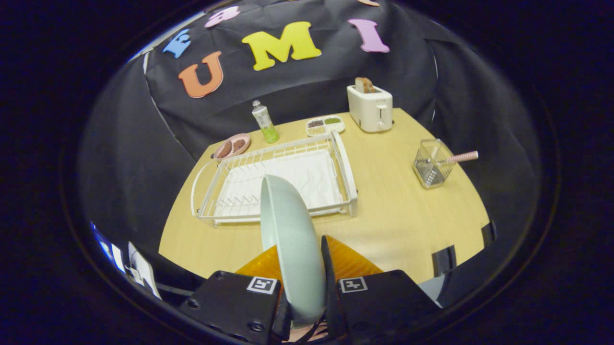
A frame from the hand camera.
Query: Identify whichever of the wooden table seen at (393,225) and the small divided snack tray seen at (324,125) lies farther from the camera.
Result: the small divided snack tray
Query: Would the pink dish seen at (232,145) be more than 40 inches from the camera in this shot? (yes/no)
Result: no
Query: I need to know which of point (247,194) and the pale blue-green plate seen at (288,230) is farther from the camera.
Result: point (247,194)
